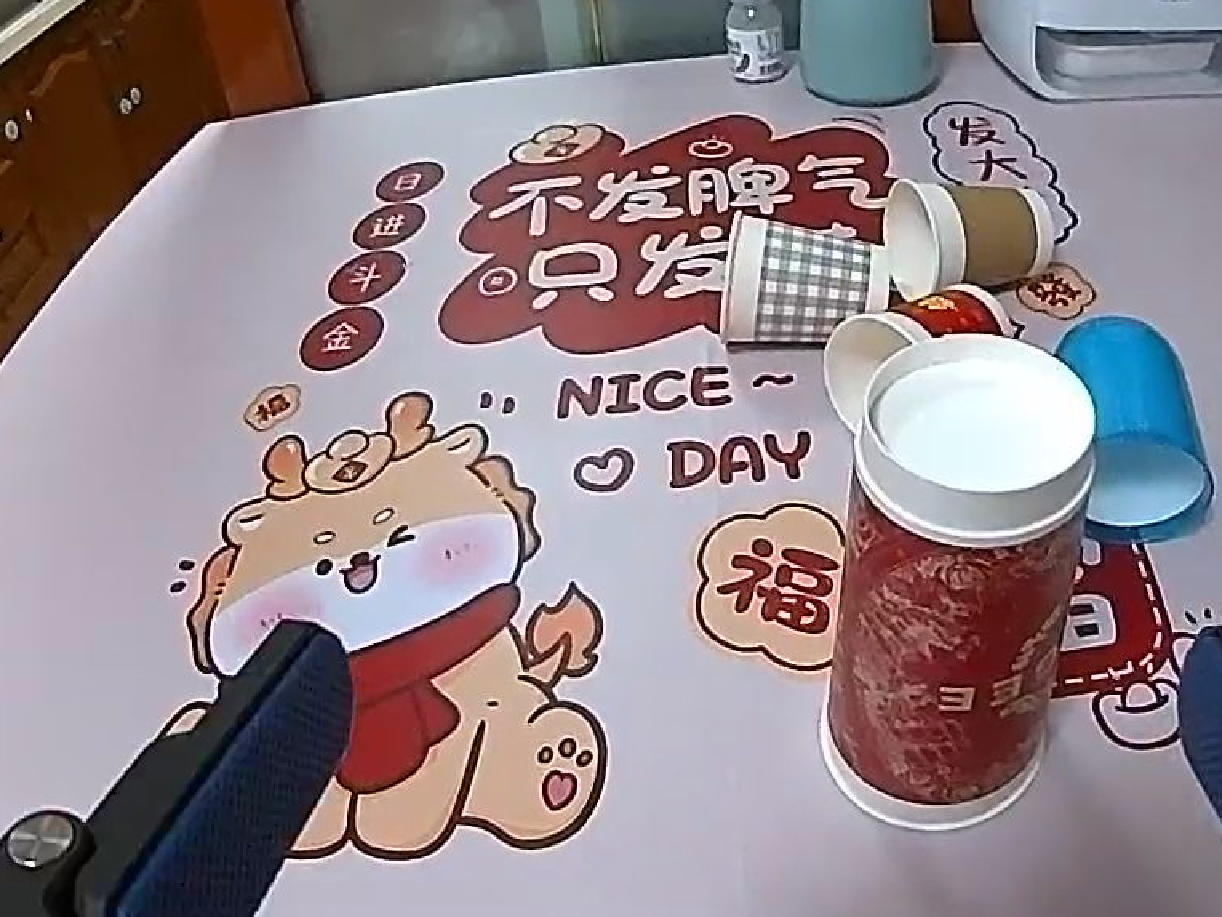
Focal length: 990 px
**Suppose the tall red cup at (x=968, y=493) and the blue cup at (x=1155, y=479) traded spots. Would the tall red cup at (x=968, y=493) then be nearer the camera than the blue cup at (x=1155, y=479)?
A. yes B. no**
B

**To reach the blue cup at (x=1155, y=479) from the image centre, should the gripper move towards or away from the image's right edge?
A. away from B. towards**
B

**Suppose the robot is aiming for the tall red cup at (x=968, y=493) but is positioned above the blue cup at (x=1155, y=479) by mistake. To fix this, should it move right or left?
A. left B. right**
A

